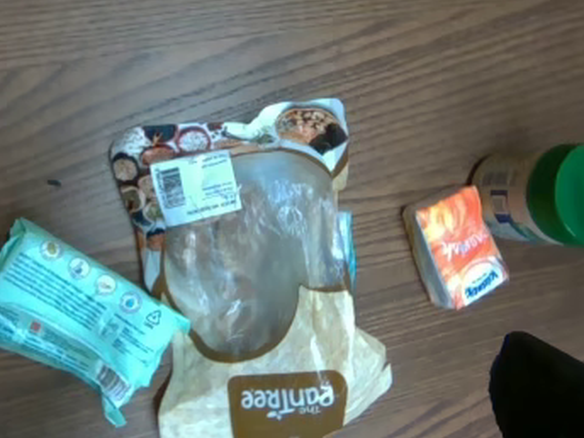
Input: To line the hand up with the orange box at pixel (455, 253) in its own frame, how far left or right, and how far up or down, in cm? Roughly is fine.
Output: Move 16 centimetres right and 15 centimetres down.
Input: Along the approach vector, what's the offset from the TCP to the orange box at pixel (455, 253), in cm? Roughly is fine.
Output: Estimated 24 centimetres.
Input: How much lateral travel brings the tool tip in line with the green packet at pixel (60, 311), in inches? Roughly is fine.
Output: 4 inches left, more or less.
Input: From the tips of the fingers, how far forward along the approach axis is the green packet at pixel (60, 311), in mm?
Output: It's 178 millimetres.
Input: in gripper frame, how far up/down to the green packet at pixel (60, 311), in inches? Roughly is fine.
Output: It's 6 inches down in the gripper's frame.
